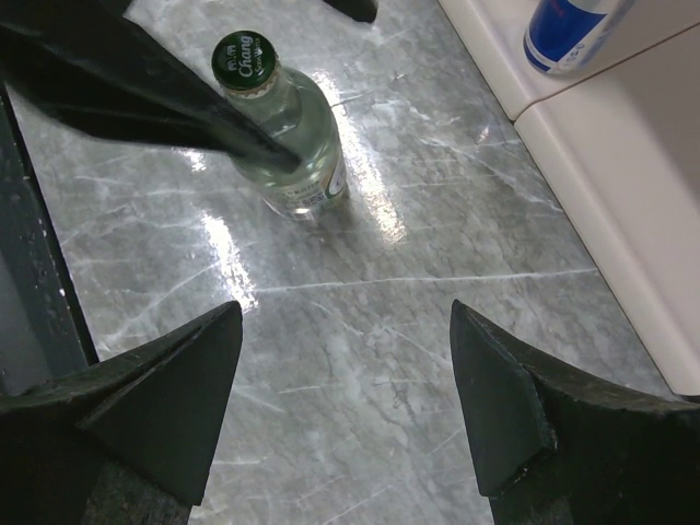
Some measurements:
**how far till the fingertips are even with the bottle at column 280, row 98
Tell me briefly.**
About 9.6 centimetres, forward only.

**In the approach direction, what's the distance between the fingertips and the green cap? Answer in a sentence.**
That'd be 9.3 centimetres.

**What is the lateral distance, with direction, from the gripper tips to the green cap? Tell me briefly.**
For the green cap: 4.2 centimetres left.

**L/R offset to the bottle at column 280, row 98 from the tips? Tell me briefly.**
3.0 centimetres left, more or less.

